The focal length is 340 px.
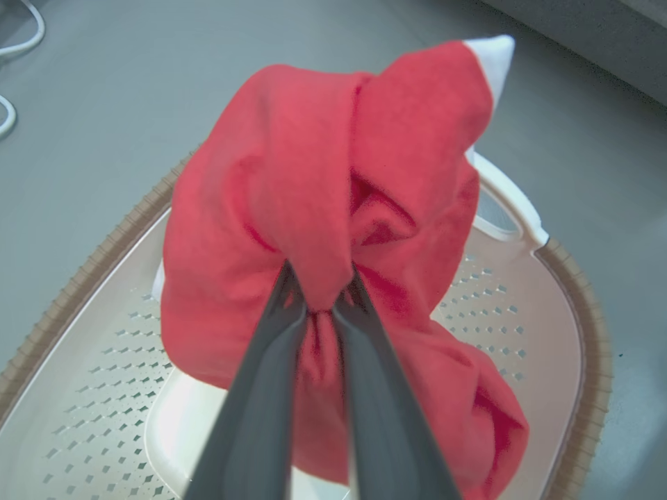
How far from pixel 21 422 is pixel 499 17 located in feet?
1.777

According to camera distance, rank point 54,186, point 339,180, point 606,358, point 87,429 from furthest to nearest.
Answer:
point 54,186
point 87,429
point 606,358
point 339,180

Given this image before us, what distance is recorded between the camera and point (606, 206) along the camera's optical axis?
12.97 inches

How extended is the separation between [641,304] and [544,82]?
0.805 ft

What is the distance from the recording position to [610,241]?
0.322 m

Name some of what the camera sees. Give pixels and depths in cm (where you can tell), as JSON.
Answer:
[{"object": "basket", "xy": [593, 362], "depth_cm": 15.5}, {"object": "clothing", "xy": [328, 173]}]

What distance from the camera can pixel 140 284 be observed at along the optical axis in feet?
0.624

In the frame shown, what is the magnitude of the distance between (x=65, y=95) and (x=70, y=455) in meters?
0.358

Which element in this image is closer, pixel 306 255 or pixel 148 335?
pixel 306 255

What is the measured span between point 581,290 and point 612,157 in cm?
27.3

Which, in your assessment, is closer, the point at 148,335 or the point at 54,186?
the point at 148,335

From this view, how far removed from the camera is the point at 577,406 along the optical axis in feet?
0.507

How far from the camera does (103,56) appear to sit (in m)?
0.362

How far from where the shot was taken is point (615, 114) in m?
0.350

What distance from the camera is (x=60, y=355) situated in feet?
0.543

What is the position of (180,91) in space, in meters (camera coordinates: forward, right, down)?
(0.355, -0.164, -0.172)

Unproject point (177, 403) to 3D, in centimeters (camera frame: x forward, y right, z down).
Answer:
(28.2, -13.0, 12.8)

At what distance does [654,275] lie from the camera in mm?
315
